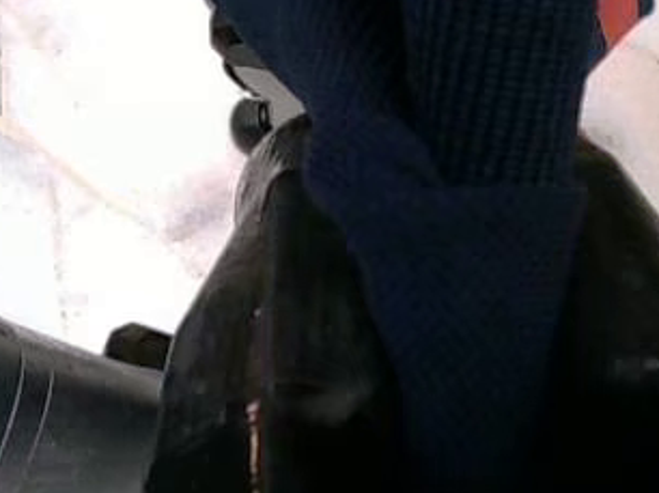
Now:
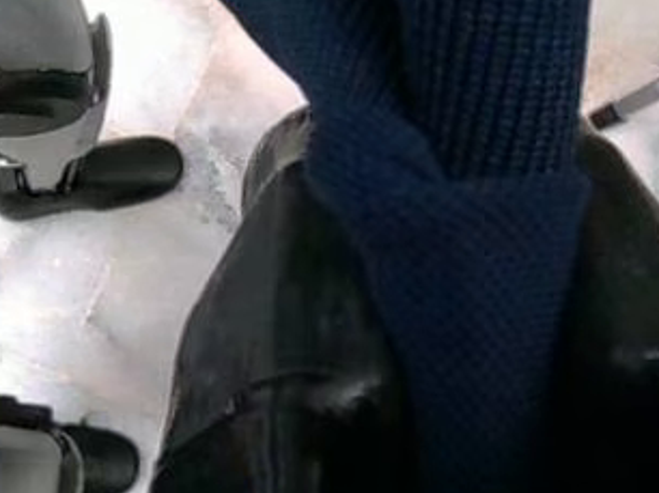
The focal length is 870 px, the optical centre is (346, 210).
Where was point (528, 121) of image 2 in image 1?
on the gripper
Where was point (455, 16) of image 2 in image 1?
on the gripper
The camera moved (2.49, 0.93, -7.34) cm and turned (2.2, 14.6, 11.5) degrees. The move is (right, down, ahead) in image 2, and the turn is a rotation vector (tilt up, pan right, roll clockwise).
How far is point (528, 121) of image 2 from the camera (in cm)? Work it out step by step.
Same point in image 1: it moves with the camera, so can't triangulate
Depth by eye: about 6.0 cm
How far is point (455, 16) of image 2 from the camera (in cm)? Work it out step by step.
Same point in image 1: it moves with the camera, so can't triangulate
Depth by eye: about 6.0 cm
